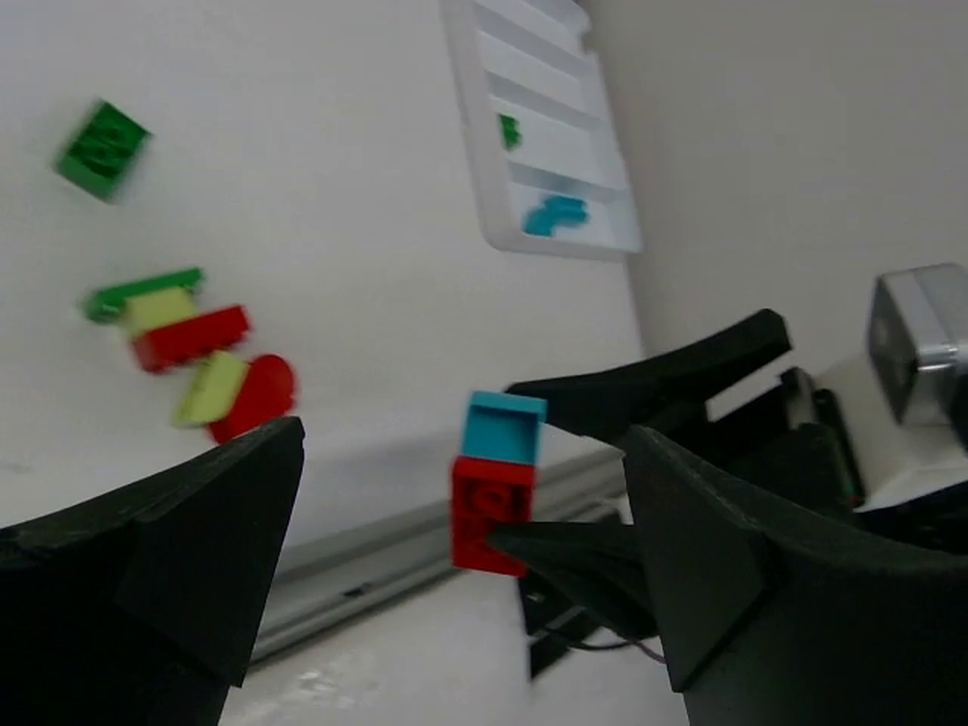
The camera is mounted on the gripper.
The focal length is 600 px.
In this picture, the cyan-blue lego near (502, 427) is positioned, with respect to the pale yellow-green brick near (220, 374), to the right.
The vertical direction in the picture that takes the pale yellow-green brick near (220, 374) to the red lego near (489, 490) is down.
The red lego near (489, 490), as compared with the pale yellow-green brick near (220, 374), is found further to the right in the image.
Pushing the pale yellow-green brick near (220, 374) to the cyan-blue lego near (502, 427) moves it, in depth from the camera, closer
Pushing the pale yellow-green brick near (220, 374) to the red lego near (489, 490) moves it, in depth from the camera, closer
